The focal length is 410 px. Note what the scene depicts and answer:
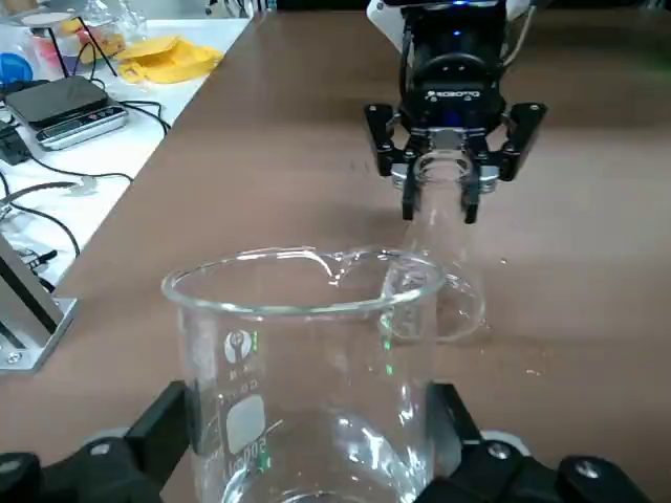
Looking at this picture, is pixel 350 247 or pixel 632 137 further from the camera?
pixel 632 137

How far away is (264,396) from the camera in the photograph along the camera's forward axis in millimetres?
147

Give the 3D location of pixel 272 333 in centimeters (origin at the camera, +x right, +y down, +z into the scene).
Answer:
(-2.3, 2.7, 14.5)

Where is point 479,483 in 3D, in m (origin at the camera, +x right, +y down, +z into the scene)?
(0.029, 0.047, 0.083)

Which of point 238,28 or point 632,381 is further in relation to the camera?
point 238,28

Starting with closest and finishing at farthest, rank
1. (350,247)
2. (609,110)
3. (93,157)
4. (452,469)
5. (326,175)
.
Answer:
1. (452,469)
2. (350,247)
3. (326,175)
4. (93,157)
5. (609,110)

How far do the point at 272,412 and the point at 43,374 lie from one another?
31.2 cm

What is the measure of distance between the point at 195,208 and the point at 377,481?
0.43 m

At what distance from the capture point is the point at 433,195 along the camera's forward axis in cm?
31.4

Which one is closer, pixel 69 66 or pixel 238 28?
pixel 69 66

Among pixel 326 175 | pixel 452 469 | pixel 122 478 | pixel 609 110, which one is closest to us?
pixel 122 478

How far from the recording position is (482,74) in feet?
1.00

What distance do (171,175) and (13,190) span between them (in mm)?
220

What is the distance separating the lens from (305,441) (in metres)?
0.16

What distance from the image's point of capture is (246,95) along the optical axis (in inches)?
30.73

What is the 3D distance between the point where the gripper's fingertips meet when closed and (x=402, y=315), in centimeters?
4.7

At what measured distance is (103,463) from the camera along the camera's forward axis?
92 millimetres

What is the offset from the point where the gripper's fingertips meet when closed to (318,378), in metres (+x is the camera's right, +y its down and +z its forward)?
(0.001, -0.005, -0.002)

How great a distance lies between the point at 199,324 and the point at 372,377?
0.241 feet

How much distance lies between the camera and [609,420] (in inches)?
12.31

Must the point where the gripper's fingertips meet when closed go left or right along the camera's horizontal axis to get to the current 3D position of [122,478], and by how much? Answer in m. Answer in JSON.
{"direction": "left", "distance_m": 0.036}

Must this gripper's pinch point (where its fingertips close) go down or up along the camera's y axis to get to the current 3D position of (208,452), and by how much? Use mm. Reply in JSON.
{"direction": "down", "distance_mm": 20}

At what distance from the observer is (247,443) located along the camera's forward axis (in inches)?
5.86

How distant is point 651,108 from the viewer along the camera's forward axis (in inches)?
27.49

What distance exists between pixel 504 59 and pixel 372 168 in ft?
0.90

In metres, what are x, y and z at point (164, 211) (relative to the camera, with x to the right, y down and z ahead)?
(-0.222, -0.059, 0.520)

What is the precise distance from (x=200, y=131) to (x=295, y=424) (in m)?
0.63
